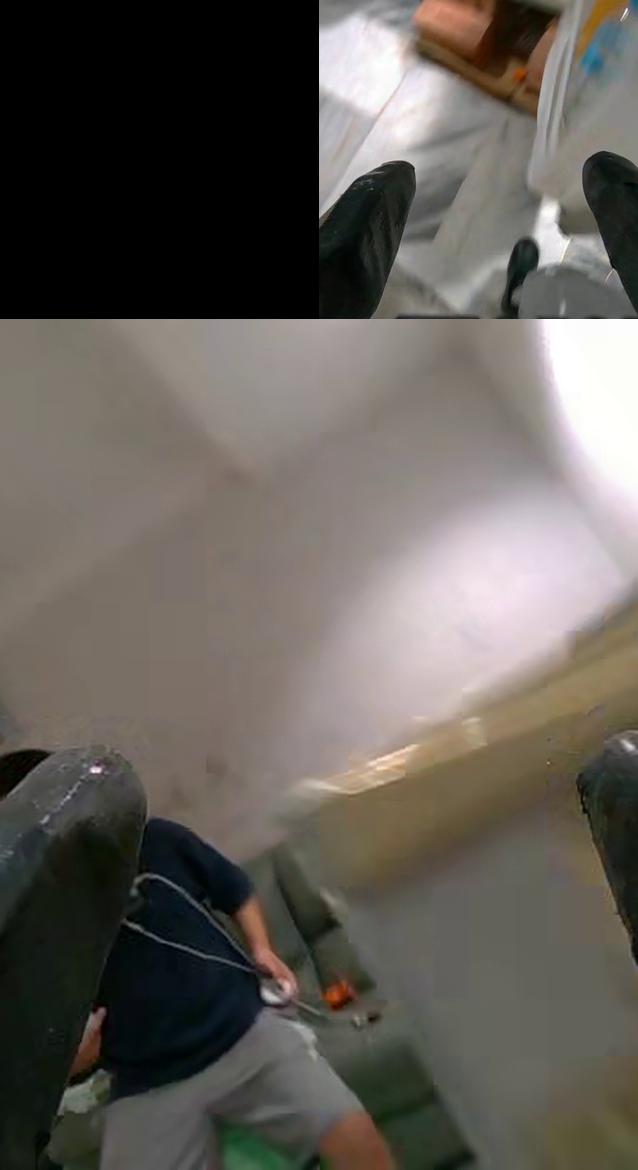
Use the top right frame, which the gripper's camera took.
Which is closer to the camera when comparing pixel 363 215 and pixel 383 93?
pixel 363 215

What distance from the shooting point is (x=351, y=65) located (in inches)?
34.49

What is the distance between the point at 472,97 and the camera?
0.839 meters

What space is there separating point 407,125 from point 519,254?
0.487 m

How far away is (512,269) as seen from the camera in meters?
0.572

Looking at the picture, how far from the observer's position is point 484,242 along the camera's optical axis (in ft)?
2.252

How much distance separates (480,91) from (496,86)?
55mm

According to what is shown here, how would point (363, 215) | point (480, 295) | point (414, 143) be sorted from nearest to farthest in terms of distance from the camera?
point (363, 215)
point (480, 295)
point (414, 143)

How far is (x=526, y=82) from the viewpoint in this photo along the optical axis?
2.600 ft

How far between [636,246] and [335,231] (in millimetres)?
73

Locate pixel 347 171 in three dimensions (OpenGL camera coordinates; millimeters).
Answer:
(-376, -36, -787)

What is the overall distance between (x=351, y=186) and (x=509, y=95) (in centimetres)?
78.6

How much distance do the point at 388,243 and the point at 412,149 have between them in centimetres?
73.1

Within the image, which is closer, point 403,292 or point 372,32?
point 403,292

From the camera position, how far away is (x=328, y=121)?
0.841 m

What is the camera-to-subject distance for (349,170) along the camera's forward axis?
787mm

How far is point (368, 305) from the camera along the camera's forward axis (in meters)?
0.068

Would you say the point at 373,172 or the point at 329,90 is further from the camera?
the point at 329,90

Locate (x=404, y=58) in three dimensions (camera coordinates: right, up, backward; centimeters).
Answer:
(-23.8, 32.2, -87.5)

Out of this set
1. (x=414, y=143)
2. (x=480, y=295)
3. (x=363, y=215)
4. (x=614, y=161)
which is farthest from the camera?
(x=414, y=143)

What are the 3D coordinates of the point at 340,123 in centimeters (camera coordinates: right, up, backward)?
(-42.5, 11.1, -83.7)

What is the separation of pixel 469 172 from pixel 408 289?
0.331m

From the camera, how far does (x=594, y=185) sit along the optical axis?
0.310ft
